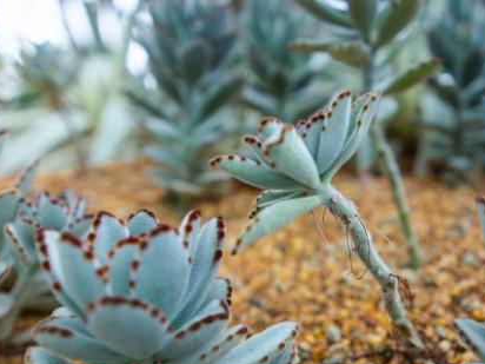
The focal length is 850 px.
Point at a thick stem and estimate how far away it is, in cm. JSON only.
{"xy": [372, 262], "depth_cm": 41.5}
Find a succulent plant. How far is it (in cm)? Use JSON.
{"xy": [310, 183], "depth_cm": 38.8}
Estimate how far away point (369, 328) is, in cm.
52.5
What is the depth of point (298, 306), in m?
0.561
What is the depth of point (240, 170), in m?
0.385
